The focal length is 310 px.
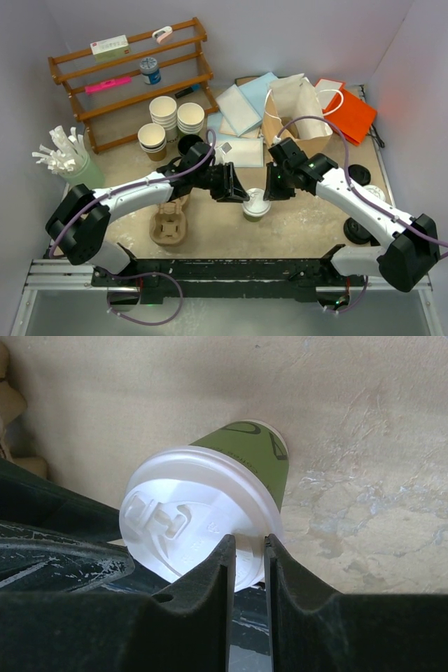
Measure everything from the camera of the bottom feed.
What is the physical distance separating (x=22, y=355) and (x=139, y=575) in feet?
0.83

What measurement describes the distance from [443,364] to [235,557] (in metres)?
0.17

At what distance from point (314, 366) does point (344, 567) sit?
179 millimetres

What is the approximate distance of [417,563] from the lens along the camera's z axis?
24.7 cm

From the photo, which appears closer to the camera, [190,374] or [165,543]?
[165,543]

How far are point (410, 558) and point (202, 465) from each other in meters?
0.21

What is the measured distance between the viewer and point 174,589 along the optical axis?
0.275 ft

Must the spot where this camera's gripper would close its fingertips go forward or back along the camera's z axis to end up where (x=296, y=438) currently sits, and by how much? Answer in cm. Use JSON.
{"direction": "forward", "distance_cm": 8.4}

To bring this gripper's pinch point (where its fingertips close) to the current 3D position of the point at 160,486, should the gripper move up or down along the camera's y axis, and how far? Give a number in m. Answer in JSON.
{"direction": "up", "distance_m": 0.026}

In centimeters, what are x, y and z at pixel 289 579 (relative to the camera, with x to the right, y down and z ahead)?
(1.9, 2.2, 8.7)

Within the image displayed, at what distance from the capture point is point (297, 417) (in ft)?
0.74

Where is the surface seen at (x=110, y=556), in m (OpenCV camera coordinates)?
(-0.051, 0.024, 0.142)

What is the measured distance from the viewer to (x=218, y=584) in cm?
8.8

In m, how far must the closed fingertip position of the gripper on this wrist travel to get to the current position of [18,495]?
0.11

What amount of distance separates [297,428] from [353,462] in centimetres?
5.0

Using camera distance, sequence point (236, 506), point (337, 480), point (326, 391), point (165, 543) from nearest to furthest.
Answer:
point (236, 506) < point (165, 543) < point (326, 391) < point (337, 480)

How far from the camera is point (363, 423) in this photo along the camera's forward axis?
20.9 cm

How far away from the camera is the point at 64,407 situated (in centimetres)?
30.0

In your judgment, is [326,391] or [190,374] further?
[190,374]

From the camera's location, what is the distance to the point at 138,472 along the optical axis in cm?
15.7

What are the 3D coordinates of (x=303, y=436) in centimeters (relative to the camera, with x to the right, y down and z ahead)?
(6.1, -5.2, 22.9)

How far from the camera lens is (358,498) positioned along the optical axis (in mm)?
238

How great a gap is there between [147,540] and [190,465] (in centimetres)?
5.0

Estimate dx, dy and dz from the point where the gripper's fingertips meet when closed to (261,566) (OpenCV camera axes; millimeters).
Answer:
(7, 14, 6)

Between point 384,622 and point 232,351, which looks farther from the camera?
point 232,351

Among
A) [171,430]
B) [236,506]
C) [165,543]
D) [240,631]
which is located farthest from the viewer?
[240,631]

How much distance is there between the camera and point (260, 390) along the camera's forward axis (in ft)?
0.74
